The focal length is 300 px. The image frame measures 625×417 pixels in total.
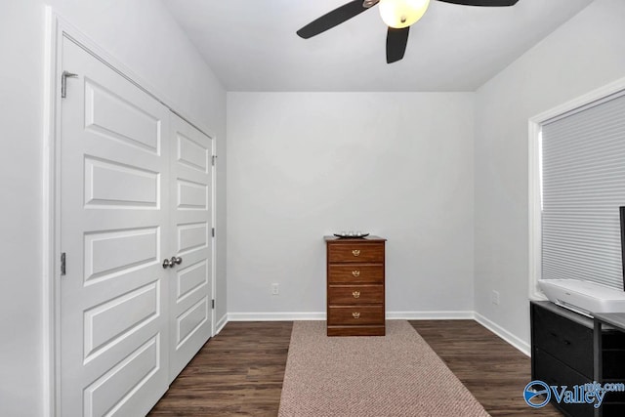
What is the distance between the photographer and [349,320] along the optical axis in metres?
2.98

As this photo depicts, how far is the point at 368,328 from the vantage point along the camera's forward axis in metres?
2.97

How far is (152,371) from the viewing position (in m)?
1.89

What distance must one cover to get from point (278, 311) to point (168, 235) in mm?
1825

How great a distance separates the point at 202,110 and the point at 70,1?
148cm

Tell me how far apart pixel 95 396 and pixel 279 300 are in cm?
218

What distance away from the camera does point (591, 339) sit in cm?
160

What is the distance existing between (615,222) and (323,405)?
2196 mm

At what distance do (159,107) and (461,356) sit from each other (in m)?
3.05

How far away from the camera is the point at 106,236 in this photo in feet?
4.83

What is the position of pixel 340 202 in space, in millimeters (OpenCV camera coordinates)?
(324, -68, 3482)

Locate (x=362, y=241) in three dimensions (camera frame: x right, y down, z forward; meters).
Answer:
(0.50, 0.33, 2.97)

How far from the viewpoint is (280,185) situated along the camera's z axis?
3.48m

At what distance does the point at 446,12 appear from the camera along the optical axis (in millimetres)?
2076

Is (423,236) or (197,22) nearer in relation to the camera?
(197,22)

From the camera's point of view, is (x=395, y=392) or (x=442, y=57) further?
(x=442, y=57)

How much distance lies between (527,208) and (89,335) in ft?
10.5

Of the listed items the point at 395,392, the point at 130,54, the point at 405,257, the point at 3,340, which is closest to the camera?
the point at 3,340

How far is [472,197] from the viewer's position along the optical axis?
3.50 m

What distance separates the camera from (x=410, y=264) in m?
3.49

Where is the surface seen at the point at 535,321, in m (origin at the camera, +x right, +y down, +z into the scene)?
(1.51, 0.77, 2.02)

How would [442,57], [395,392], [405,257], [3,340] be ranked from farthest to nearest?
[405,257], [442,57], [395,392], [3,340]
